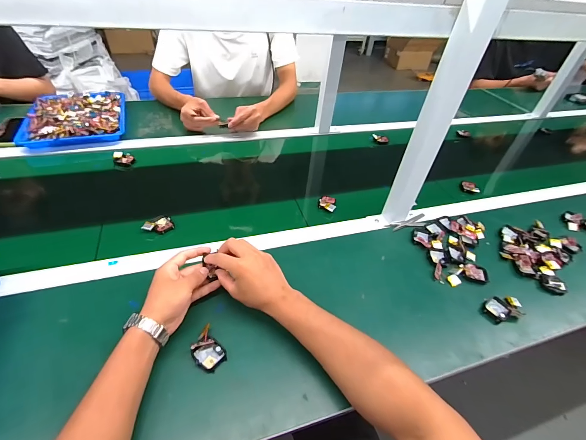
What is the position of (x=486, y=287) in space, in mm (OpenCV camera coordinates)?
(356, 124, 549)

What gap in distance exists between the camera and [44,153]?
0.755 meters

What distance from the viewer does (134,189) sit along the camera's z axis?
128.0cm

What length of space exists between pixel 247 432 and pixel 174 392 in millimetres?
108

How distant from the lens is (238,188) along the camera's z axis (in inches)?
51.65

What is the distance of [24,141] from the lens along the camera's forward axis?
757 mm

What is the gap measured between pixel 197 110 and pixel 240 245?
56.2cm

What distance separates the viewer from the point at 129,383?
13.69 inches

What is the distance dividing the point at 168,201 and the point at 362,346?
3.905 ft

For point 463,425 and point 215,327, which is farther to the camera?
point 215,327

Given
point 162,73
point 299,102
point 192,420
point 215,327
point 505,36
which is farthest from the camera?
point 505,36

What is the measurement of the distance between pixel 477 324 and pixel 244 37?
41.02 inches

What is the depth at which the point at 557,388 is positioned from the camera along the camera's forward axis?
1114 mm

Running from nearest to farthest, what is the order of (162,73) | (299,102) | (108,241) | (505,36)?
(108,241) < (162,73) < (299,102) < (505,36)

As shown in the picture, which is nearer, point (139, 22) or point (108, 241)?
point (139, 22)

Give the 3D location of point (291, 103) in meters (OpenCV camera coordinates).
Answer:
(-0.004, -0.441, 1.131)

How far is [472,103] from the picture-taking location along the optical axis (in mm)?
1343

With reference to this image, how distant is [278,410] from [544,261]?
578 millimetres

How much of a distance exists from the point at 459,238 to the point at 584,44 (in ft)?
3.073

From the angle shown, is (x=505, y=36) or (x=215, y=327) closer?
(x=215, y=327)

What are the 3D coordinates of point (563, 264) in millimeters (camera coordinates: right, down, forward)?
(532, 87, 586)

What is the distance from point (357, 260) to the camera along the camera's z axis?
0.576 metres

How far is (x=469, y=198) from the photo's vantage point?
30.49 inches
